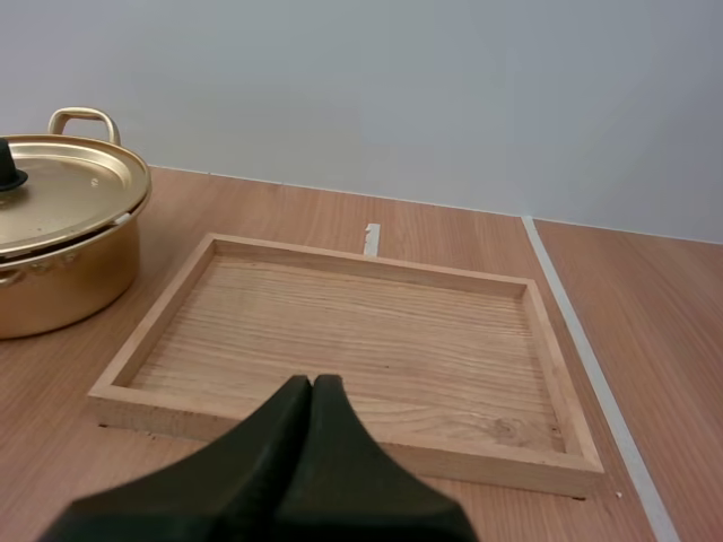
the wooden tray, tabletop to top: 2.4 cm
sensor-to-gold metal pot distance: 26.5 cm
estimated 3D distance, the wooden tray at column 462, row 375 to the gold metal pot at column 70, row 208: 26.3 cm
